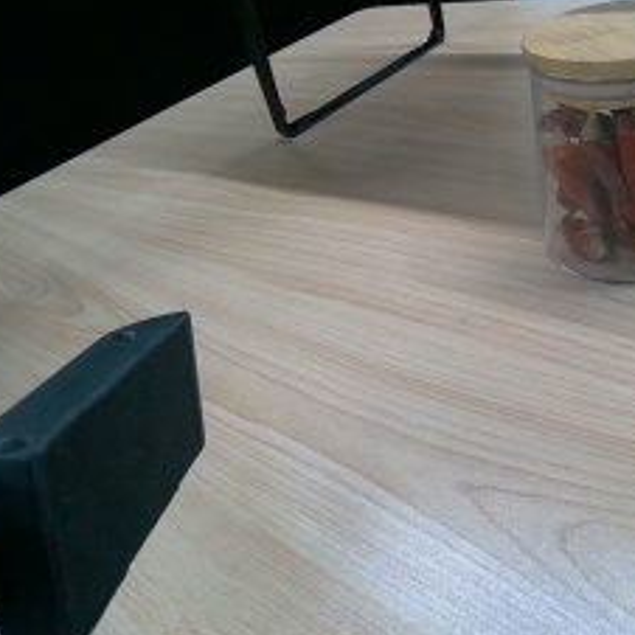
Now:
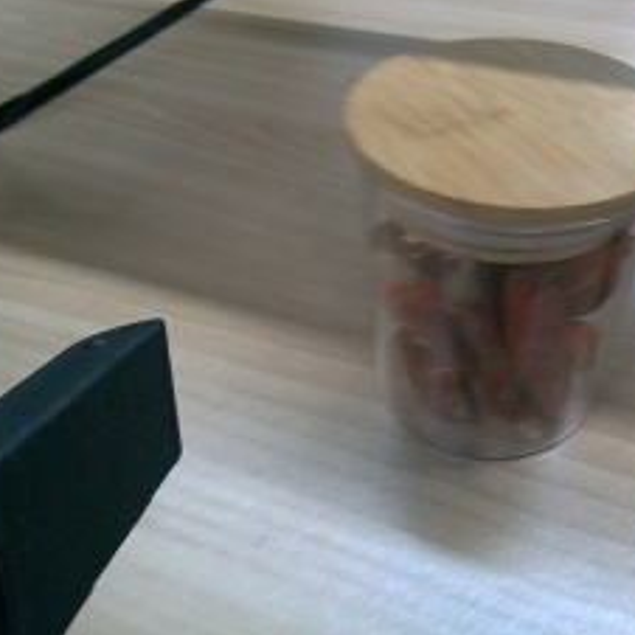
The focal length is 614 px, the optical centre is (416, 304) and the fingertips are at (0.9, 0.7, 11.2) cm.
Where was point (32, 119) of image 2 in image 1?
[316, 128]
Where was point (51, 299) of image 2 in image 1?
[333, 215]
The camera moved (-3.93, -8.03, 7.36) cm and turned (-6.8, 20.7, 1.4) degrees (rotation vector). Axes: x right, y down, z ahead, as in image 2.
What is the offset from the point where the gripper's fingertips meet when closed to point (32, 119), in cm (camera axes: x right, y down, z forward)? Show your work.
Match in image 1: (316, 128)
Lens distortion: small
Corrected for the turn = (316, 128) rotated by (6.8, -20.7, -1.4) degrees = (44, 19)
Parallax in y = 19 - 119 = -100 px
Pixels from centre = 19 - 304 = -285 px
Depth = (focal length · move down - pixels from centre · move ahead) / parallax = (614 · (-8.03) - (-285) · 7.36) / (-100) = (-4930.42 - (-2097.6)) / (-100) = -2832.82 / (-100) = 28.3 cm
Right of the camera ≈ -17.9 cm
Down from the camera ≈ -8.6 cm
Offset = (right, down, depth) - fingertips = (-17.9, -8.6, 28.3) - (0.9, 0.7, 11.2) = (-18.8, -9.3, 17.1) cm
Is that point where the fingertips would close? no
